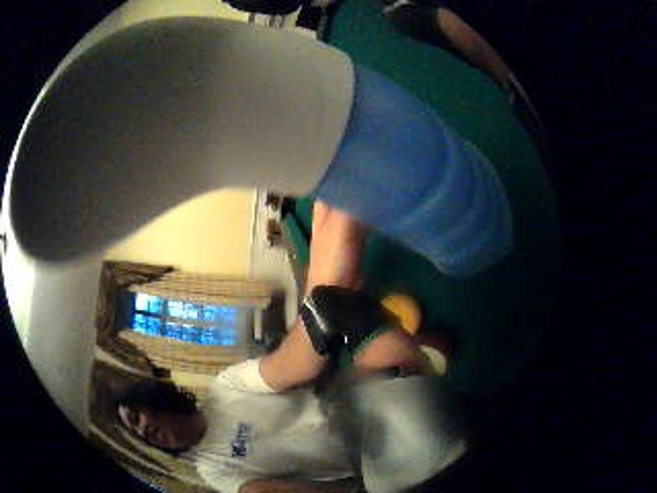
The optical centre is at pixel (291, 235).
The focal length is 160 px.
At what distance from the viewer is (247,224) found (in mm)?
2257

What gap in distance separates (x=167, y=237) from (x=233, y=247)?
1000 mm

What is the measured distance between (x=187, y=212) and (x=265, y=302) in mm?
1704

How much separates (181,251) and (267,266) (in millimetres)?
1314

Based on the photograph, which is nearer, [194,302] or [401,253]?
[401,253]

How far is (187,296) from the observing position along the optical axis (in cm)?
178.9

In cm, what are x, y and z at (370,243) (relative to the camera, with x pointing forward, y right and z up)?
(22.7, 12.0, -1.2)

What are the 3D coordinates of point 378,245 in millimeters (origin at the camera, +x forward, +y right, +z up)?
(211, 125, -14)

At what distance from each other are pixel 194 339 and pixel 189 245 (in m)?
1.611

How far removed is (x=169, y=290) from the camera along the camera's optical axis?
1722 millimetres

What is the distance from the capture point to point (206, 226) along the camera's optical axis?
6.844 ft

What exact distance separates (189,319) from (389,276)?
291.9 centimetres

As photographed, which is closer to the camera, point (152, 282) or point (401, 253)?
point (401, 253)

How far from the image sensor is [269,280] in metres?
2.351

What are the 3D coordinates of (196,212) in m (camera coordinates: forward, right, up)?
(2.017, -1.337, 0.324)

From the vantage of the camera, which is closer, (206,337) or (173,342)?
(173,342)

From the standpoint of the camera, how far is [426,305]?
127 millimetres

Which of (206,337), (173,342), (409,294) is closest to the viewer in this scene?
(409,294)

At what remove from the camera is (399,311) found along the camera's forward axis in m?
0.134

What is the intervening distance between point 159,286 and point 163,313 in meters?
0.702

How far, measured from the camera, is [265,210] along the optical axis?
2.343 metres

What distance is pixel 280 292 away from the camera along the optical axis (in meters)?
2.370

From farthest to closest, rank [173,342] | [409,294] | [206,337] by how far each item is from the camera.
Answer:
1. [206,337]
2. [173,342]
3. [409,294]
